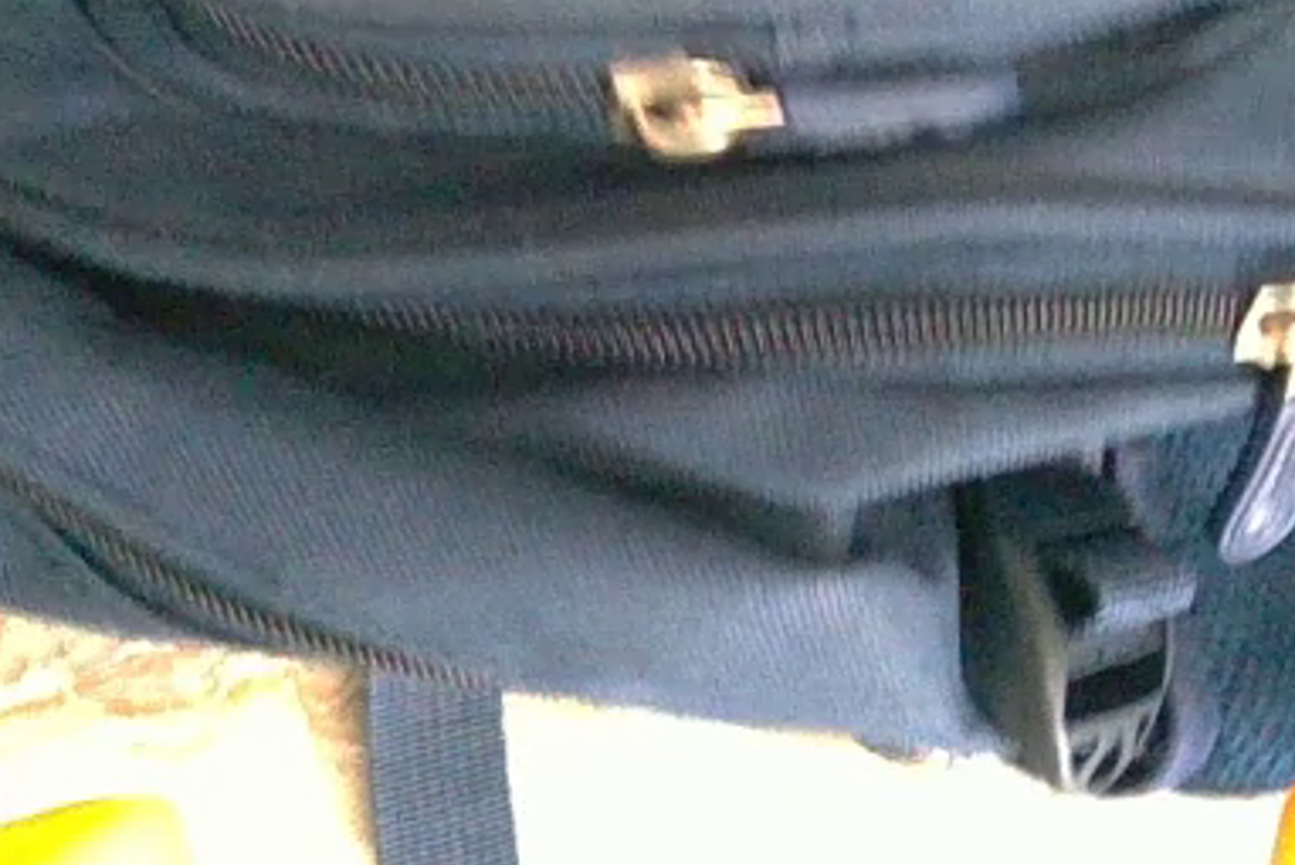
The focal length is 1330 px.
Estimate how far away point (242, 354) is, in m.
0.143
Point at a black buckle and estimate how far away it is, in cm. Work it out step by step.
Location: (1069, 602)
Edge pixels: (1079, 476), (1079, 792)
Apparent size = 792 − 476 = 316 px
Real size ≈ 4.0 cm
Distance from the camera = focal length × real size / apparent size = 1330 × 4.0 / 316 = 16.8 cm
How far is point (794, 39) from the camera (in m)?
0.124
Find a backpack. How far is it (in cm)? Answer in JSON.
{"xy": [947, 306], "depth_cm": 14.2}
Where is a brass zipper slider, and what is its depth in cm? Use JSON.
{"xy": [1293, 334], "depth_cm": 15.5}
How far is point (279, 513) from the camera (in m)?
0.139
